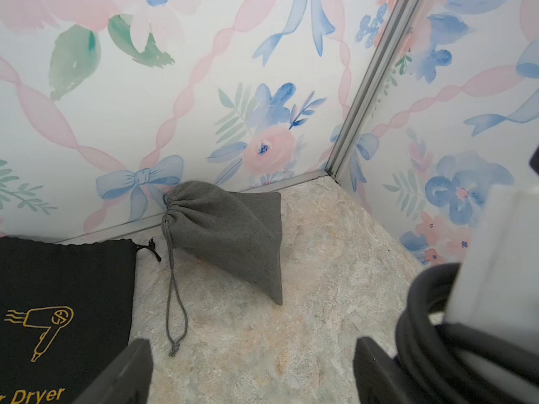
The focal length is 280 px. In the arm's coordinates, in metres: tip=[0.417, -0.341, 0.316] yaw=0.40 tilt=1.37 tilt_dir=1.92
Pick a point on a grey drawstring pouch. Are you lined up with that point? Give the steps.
Grey drawstring pouch: pixel (231, 239)
Spot straight below the gripper: below the image
Error right in the image ~ 0.009 m
Error up in the image ~ 0.235 m
Image right, in the arm's axes = (cos(yaw), sin(yaw)) = (cos(0.40), sin(0.40)) = (0.921, 0.389)
Image up, in the arm's axes = (-sin(yaw), cos(yaw)) = (-0.389, 0.921)
Move = error right * image right + error up * image up = 0.009 * (0.921, 0.389) + 0.235 * (-0.389, 0.921) = (-0.083, 0.220) m
Target = tip + move = (0.417, -0.341) + (-0.083, 0.220) = (0.334, -0.121) m
Length of the move = sqrt((-0.083)**2 + 0.220**2) = 0.235 m
Lined up (within 0.02 m)? 0.235 >= 0.02, so no
